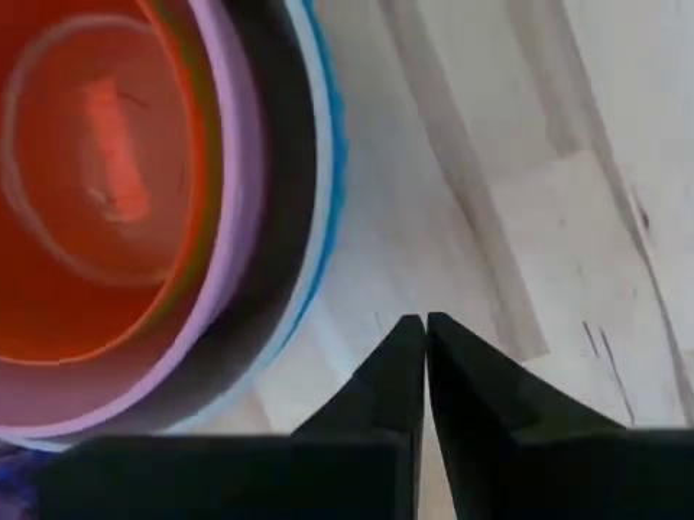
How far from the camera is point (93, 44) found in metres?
0.160

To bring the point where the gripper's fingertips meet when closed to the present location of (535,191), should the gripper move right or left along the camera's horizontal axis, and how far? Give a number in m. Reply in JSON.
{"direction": "right", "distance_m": 0.049}

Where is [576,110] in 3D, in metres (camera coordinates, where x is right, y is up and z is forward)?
(0.080, 0.052, 0.155)

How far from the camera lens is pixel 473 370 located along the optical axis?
0.074 m

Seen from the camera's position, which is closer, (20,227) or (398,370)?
(398,370)

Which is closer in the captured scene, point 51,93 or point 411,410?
point 411,410

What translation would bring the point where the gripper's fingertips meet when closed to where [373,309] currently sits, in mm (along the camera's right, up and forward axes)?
(-8, -2, 80)

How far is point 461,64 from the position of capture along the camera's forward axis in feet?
0.530

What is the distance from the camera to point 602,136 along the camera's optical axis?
0.506 feet

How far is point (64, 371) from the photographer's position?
0.460 ft

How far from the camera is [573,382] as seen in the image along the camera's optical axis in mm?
174

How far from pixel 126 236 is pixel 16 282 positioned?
1.41 inches

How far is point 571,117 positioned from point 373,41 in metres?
0.075

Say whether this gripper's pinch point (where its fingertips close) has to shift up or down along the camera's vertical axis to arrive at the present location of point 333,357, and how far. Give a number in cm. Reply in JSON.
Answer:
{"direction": "down", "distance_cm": 2.3}

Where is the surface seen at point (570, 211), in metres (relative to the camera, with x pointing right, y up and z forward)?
(0.081, 0.017, 0.162)

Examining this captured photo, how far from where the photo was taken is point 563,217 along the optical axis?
0.163m

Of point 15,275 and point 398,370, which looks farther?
point 15,275

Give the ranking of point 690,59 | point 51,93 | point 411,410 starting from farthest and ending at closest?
point 51,93
point 690,59
point 411,410

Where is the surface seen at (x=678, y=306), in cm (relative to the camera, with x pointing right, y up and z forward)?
(12.0, -1.7, 15.9)

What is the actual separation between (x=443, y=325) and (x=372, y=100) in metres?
0.106

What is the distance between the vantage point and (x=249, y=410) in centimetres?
21.2

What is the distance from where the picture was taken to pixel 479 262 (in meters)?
0.174

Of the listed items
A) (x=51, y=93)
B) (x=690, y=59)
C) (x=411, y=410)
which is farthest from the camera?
(x=51, y=93)

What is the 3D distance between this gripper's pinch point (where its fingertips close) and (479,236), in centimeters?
7.6

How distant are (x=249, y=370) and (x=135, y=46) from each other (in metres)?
0.114

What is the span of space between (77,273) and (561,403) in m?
0.165

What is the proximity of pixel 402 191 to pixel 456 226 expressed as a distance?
24 millimetres
